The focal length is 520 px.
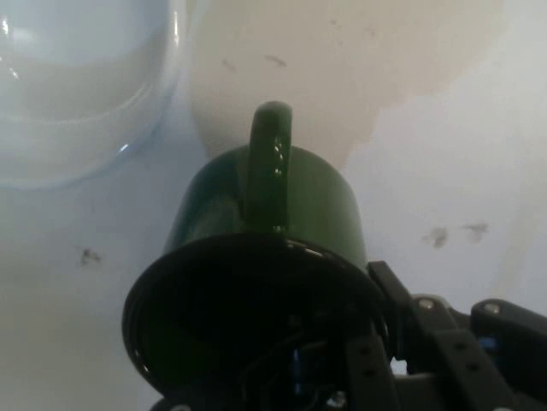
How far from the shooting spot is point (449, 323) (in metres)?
0.128

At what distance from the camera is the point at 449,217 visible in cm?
27.7

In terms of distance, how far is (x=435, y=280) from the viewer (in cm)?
28.4

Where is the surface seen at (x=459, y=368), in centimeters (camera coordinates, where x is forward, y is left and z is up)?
(10.1, -3.6, -3.2)

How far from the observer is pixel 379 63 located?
264mm

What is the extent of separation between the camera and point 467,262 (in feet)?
0.921

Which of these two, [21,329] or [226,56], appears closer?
[226,56]

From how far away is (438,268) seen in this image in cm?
28.3

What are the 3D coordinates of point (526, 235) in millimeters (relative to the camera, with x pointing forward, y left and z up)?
(275, -133, -17)

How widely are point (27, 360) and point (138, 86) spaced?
0.590 feet

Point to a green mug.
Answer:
(256,213)

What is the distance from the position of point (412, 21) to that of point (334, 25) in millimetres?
38

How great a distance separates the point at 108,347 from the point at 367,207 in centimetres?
17.3

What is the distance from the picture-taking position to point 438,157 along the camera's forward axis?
271 millimetres

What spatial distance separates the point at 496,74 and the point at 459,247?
91 mm

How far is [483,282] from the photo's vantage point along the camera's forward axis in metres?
0.282

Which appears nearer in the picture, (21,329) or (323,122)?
(323,122)
